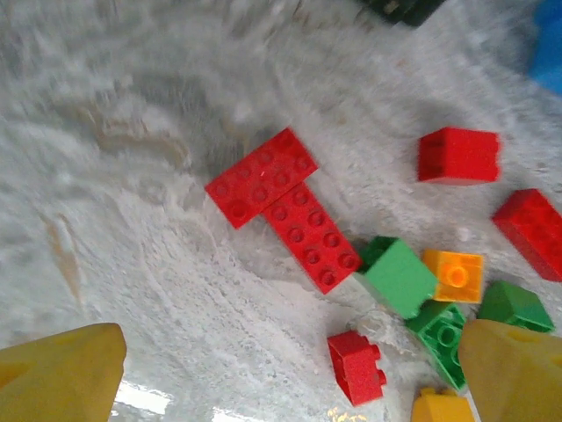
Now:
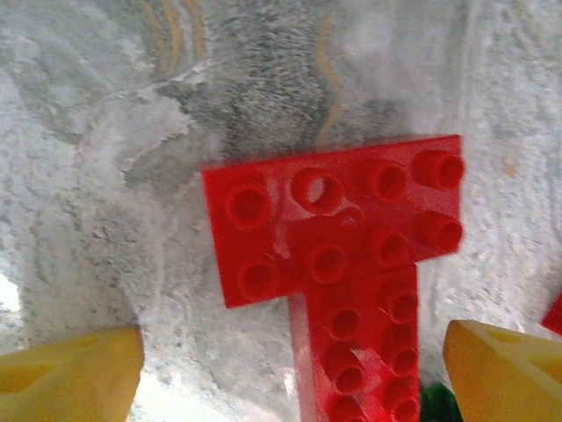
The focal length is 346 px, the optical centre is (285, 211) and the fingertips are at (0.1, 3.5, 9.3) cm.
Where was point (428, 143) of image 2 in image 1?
[275, 137]
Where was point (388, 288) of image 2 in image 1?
[295, 195]
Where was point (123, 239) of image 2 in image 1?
[193, 231]
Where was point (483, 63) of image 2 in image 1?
[296, 90]
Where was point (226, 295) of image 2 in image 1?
[232, 225]
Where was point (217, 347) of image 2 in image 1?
[250, 260]
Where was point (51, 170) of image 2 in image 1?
[158, 217]
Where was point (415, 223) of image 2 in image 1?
[290, 165]
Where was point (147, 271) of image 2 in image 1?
[207, 239]
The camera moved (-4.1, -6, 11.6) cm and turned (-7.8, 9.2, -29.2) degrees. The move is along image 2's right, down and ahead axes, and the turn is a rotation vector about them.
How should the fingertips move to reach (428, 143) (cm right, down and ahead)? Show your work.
In image 1: (275, 137)
Lens distortion: small
Corrected for the turn = (275, 137) rotated by (7.8, -9.2, 29.2) degrees = (271, 78)
Disparity in x = 271 - 428 = -157 px
Pixels from centre = 271 - 285 = -14 px
Depth = (focal length * move right - pixels from centre * move ahead) / disparity = (346 * (-4.1) - (-14) * 11.6) / (-157) = (-1418.6 - (-162.4)) / (-157) = -1256.2 / (-157) = 8.0 cm
Right of the camera = (x - centre x) * depth / focal length = (428 - 285) * 8.0 / 346 = 3.3 cm
Down from the camera = (y - centre y) * depth / focal length = (143 - 211) * 8.0 / 346 = -1.6 cm
From the fingertips = (right, down, depth) - fingertips = (3.3, -1.6, 8.0) - (0.1, 3.5, 9.3) = (3.2, -5.1, -1.3) cm
Between the fingers? no
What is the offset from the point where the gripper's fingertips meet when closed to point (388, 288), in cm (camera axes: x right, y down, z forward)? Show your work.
In image 1: (295, 195)
Lens distortion: small
Corrected for the turn = (295, 195) rotated by (7.8, -9.2, 29.2) degrees = (260, 142)
Disparity in y = 142 - 288 = -146 px
Pixels from centre = 142 - 211 = -69 px
Depth = (focal length * move down - pixels from centre * move ahead) / disparity = (346 * (-6) - (-69) * 11.6) / (-146) = (-2076 - (-800.4)) / (-146) = -1275.6 / (-146) = 8.7 cm
Right of the camera = (x - centre x) * depth / focal length = (388 - 285) * 8.7 / 346 = 2.6 cm
Down from the camera = (y - centre y) * depth / focal length = (288 - 211) * 8.7 / 346 = 1.9 cm
From the fingertips = (right, down, depth) - fingertips = (2.6, 1.9, 8.7) - (0.1, 3.5, 9.3) = (2.5, -1.6, -0.6) cm
Between the fingers? maybe
